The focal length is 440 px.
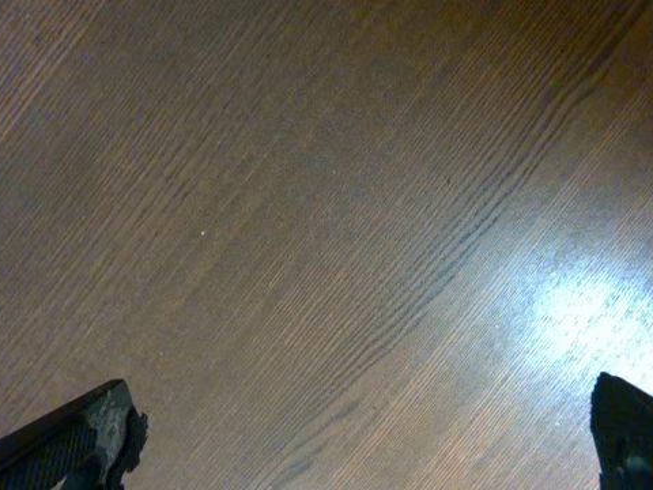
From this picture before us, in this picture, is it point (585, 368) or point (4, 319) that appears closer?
point (4, 319)

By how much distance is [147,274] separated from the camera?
0.920 ft

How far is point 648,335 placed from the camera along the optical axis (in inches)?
12.14

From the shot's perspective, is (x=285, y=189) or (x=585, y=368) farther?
(x=585, y=368)

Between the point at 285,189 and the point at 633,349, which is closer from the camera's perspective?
the point at 285,189

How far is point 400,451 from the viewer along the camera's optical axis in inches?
11.92

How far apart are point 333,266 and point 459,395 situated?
12.6 centimetres

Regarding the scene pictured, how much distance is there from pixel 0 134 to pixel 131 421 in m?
0.255

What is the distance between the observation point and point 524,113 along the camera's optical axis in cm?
28.8

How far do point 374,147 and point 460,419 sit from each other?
0.196m

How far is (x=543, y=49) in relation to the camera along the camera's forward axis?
28.5 centimetres

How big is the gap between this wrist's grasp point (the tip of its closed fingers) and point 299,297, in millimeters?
195

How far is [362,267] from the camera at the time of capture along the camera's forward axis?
28.9 cm

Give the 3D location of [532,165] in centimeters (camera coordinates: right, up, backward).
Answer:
(13.9, 5.4, -29.1)

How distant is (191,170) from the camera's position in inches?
10.89

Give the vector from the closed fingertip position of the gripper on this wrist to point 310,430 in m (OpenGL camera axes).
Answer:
(-0.014, -0.090, -0.202)

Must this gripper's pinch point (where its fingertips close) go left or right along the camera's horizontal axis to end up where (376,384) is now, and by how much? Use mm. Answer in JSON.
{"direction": "right", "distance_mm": 30}

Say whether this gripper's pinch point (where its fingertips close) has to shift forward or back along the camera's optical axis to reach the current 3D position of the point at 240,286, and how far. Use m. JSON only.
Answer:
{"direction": "forward", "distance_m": 0.190}

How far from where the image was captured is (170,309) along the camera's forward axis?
0.929 feet

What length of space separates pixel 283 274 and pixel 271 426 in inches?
4.04

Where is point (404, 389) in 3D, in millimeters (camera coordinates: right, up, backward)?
(53, -99, -299)

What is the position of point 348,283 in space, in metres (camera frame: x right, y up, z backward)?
(0.015, -0.025, -0.290)

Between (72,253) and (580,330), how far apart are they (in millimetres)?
341

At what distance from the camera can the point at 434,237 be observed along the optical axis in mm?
291

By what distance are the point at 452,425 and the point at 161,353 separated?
20.2 centimetres
